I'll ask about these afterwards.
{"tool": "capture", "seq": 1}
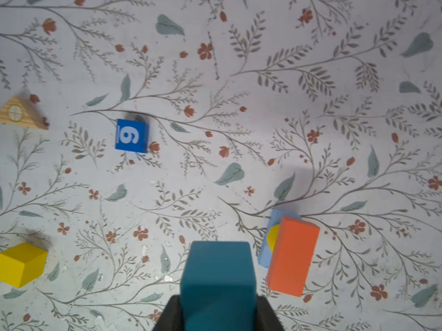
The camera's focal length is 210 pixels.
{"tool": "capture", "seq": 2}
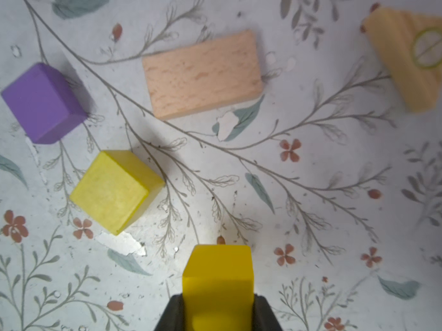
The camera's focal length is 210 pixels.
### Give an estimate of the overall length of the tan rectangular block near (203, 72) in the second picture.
It's about 6.0 centimeters long.

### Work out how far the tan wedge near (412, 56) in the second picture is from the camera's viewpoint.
10.7 centimeters from the camera.

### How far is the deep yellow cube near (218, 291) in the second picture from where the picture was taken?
The deep yellow cube near (218, 291) in the second picture sits about 8.5 centimeters away.

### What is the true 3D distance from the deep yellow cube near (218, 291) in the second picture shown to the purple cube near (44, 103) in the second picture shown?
12.7 centimeters or so.

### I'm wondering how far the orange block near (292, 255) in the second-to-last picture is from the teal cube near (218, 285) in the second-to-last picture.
Approximately 11.8 centimeters.

